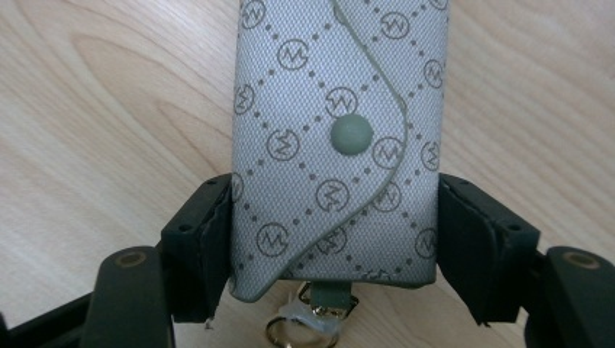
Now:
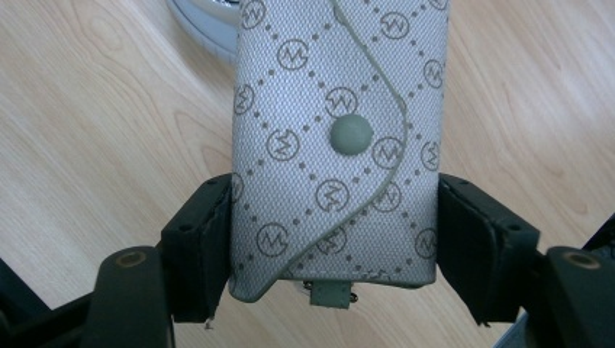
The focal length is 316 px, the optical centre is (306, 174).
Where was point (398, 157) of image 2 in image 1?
moved
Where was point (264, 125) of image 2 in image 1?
moved
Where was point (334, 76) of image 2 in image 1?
moved
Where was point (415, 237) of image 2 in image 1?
moved
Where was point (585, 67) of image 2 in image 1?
out of view
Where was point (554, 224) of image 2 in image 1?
out of view
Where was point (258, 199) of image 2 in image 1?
moved
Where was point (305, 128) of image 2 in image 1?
moved
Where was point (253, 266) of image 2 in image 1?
moved
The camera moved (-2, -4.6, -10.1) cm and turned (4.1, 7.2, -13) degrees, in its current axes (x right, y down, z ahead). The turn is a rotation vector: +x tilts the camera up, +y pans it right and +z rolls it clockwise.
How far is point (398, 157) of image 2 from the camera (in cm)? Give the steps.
Same point in image 1: it moved, so can't triangulate
Depth by eye: about 8.0 cm
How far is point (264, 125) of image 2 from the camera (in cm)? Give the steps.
Same point in image 1: it moved, so can't triangulate
Depth by eye: about 7.9 cm
